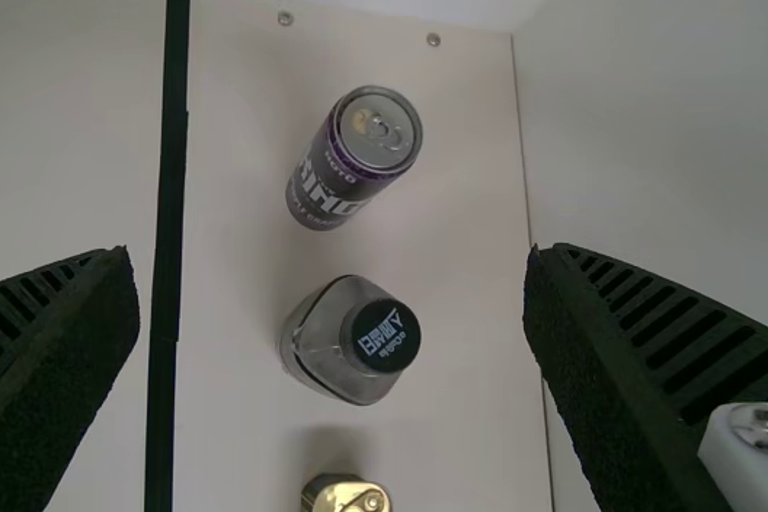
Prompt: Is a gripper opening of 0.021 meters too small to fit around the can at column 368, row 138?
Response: yes

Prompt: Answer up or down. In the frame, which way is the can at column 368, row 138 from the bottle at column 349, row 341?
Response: up

